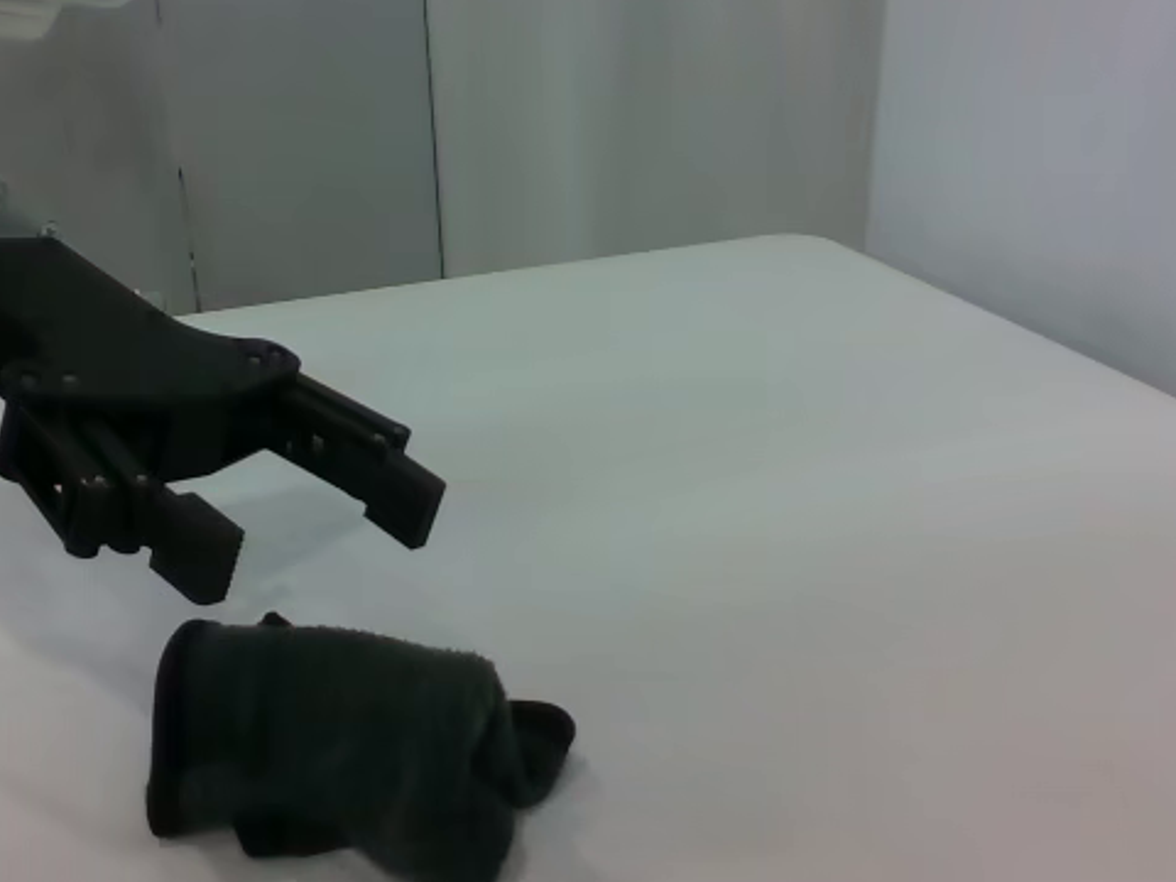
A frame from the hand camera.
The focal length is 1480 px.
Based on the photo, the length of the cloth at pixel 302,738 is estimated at 10.3 centimeters.
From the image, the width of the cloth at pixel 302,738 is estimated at 5.2 centimeters.
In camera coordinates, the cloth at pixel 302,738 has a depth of 36.8 centimeters.
